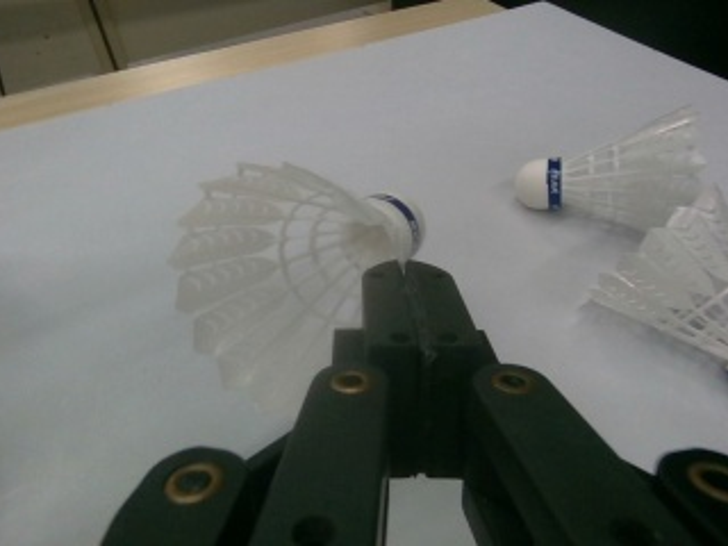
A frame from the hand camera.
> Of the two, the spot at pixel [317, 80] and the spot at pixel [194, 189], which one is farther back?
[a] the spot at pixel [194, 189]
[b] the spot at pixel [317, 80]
b
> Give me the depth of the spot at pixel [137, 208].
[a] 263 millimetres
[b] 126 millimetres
a
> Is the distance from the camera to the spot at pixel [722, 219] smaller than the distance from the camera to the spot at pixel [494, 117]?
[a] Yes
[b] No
a
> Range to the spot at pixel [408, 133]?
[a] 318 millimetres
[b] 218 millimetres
a
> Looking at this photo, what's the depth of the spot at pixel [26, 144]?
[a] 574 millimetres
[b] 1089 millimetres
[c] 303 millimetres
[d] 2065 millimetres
c
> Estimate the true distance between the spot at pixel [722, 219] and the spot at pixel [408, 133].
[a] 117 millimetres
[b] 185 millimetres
b
